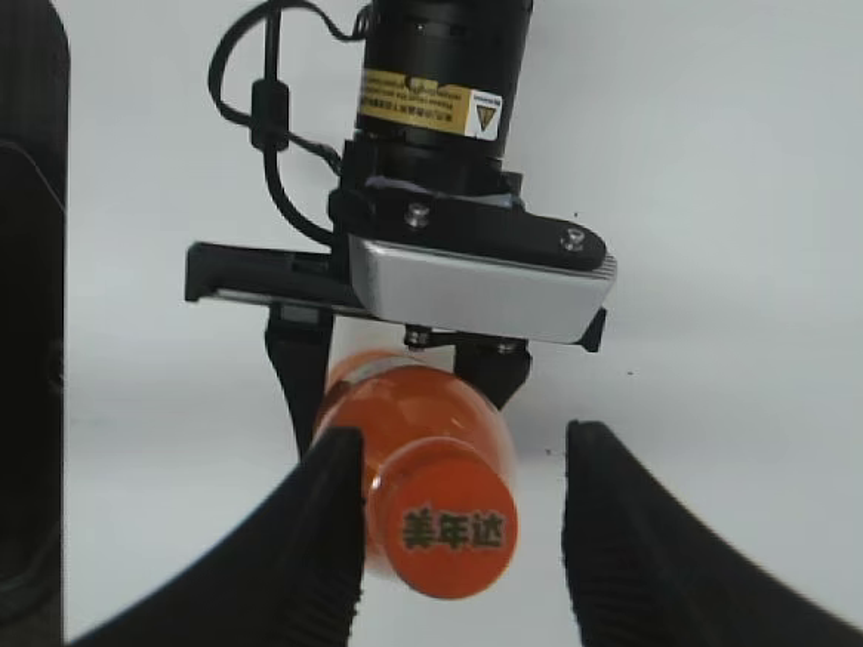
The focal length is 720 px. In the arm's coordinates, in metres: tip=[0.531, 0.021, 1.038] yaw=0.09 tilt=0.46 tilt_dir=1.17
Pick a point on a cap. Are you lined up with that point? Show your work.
Cap: at (440, 535)
Spot straight below the gripper: (400, 416)
Offset right in the image: about 0.002 m
Offset up in the image: about -0.020 m
Image right, in the arm's axes = (cos(yaw), sin(yaw)) = (cos(0.09), sin(0.09)) = (0.996, 0.090)
Image up, in the arm's axes = (-sin(yaw), cos(yaw)) = (-0.090, 0.996)
Move = offset right * image right + offset up * image up = 0.002 * (0.996, 0.090) + (-0.020) * (-0.090, 0.996) = (0.004, -0.020) m
Target = tip + move = (0.531, 0.021) + (0.004, -0.020) = (0.535, 0.001) m
Distance to move = sqrt(0.004^2 + (-0.020)^2) = 0.02040 m
Lined up (within 0.02 m)? 0.02040 >= 0.02, so no
